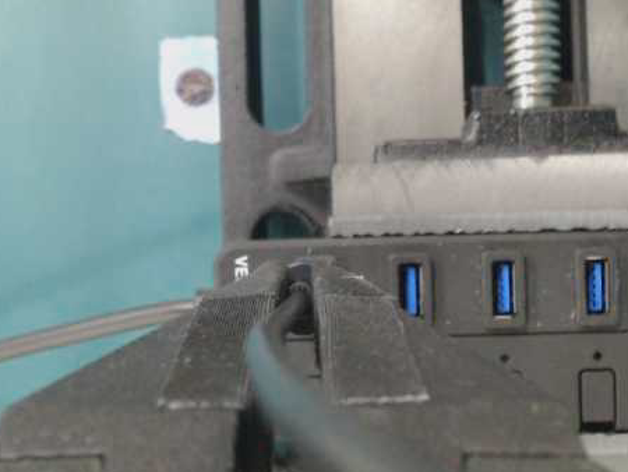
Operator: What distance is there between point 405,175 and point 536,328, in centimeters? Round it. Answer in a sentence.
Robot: Going straight from point 405,175 to point 536,328 covers 5 cm.
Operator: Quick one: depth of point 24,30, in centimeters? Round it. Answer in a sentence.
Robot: From the viewpoint of this photo, point 24,30 is 26 cm away.
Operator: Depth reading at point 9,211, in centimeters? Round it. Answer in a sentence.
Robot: By my estimate, point 9,211 is 26 cm from the camera.
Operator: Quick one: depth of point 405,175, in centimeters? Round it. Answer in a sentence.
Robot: Seen from the camera, point 405,175 lies at a depth of 21 cm.
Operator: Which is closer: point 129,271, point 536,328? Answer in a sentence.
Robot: Between point 536,328 and point 129,271, the nearer to the camera turns out to be point 536,328.
